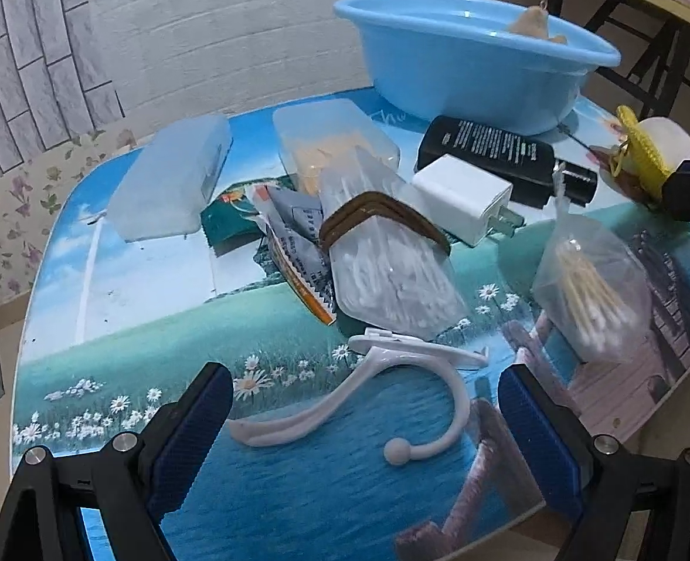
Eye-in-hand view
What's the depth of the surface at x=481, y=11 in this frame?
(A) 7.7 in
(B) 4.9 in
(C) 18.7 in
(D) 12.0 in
(D)

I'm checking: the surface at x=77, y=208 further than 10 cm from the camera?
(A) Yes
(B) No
(A)

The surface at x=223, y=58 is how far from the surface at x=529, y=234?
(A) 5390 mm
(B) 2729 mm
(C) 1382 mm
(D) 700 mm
(D)

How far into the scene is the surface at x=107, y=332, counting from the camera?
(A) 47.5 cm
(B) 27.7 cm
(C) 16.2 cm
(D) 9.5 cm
(C)

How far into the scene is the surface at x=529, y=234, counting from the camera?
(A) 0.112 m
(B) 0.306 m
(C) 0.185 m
(C)

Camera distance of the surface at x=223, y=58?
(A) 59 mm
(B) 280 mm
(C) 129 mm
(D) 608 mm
(D)

